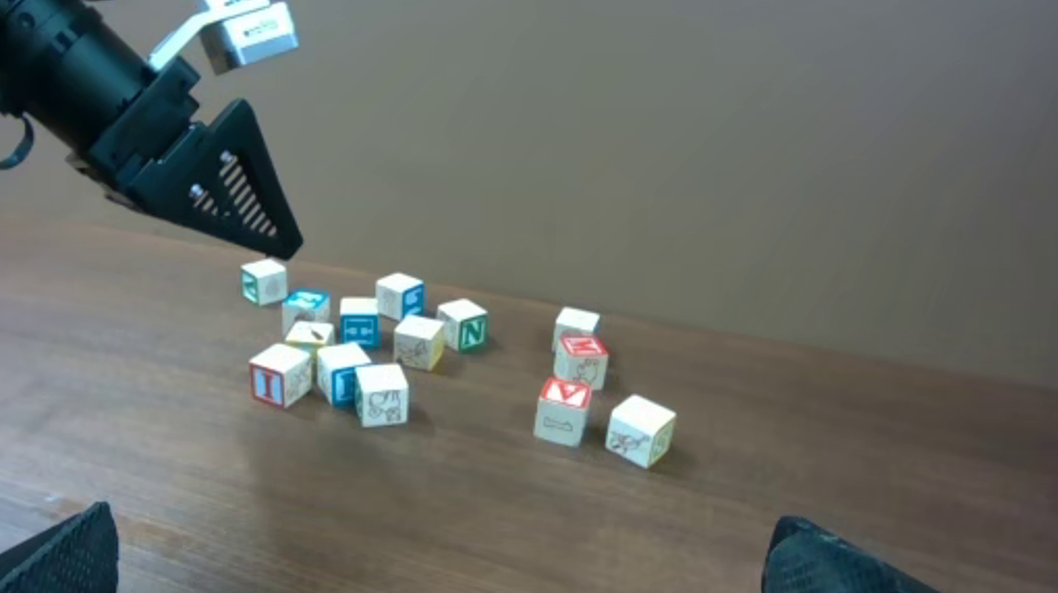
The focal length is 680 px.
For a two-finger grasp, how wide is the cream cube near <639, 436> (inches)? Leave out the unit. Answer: 1.6
